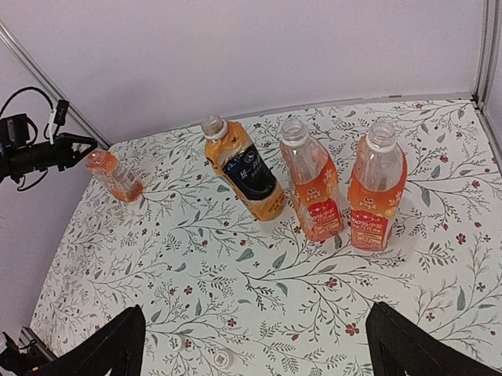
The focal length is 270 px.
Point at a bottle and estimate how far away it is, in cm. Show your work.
Pixel: (232, 154)
Edges: (223, 178), (259, 155)
Apparent size = √((259 - 223)² + (178 - 155)²) = 43 px
Actual size ≈ 5.8 cm
Depth = focal length × actual size / apparent size = 270 × 5.8 / 43 = 36.4 cm
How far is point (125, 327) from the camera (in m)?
0.078
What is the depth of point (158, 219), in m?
0.567
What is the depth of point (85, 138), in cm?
51.3
